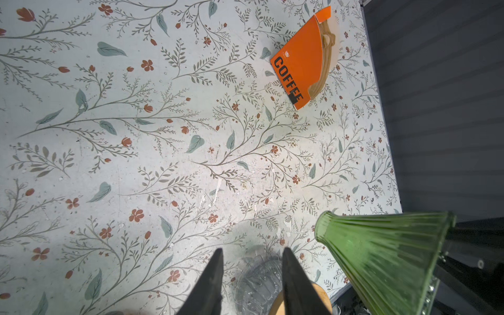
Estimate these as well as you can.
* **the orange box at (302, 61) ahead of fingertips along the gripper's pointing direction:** 11.4 in
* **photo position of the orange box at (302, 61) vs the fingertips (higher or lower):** higher
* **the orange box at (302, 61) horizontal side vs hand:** right
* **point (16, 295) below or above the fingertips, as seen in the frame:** below
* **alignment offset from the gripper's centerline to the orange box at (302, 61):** 3.6 in to the right, 3.5 in up
